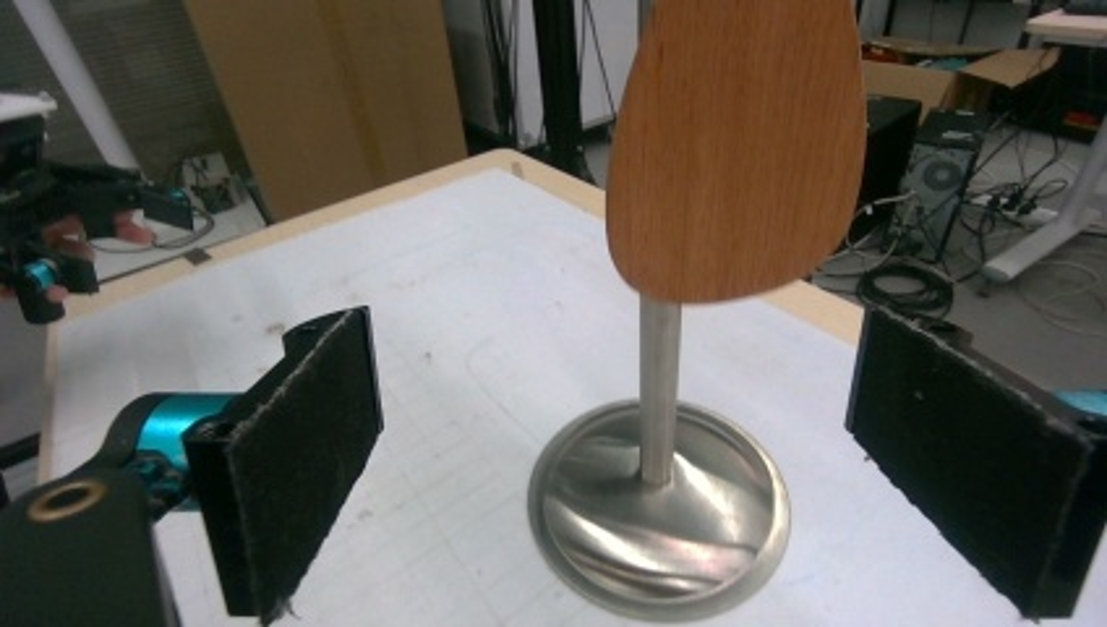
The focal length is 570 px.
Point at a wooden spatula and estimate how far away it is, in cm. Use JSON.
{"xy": [740, 134], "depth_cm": 15.3}
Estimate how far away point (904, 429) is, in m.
0.08
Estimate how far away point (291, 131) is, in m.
1.85
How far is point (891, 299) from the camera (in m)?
1.50
